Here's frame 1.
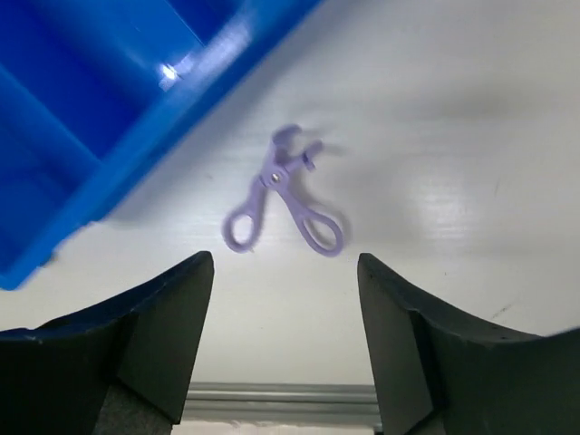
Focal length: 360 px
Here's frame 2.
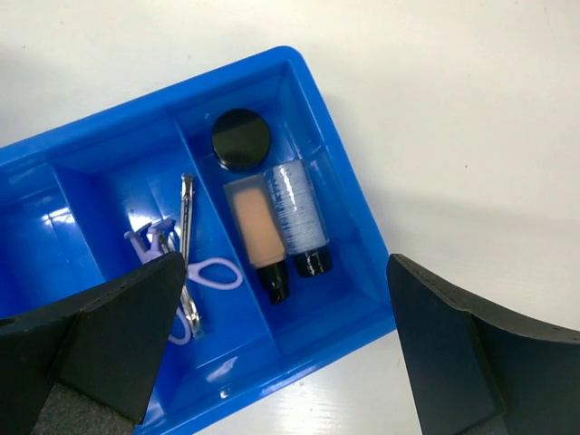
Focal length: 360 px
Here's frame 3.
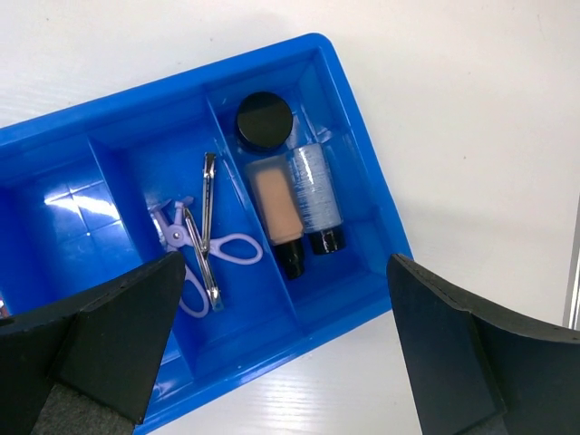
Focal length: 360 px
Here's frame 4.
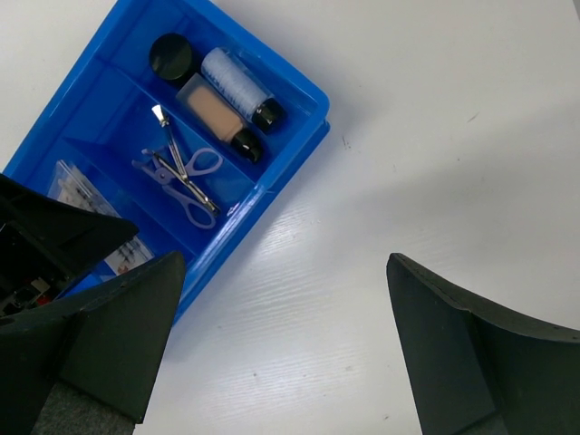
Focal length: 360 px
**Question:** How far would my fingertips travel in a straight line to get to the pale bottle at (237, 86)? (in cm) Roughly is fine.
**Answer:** 23

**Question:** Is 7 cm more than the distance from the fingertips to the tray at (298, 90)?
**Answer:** No.

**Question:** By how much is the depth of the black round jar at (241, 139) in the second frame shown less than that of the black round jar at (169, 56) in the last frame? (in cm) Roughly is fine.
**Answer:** 7

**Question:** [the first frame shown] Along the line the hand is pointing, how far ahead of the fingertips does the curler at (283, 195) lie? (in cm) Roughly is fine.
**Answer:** 8

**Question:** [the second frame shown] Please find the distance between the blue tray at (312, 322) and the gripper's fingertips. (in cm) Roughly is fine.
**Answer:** 15

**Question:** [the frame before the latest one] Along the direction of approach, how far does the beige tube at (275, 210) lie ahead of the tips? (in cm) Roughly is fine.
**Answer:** 10

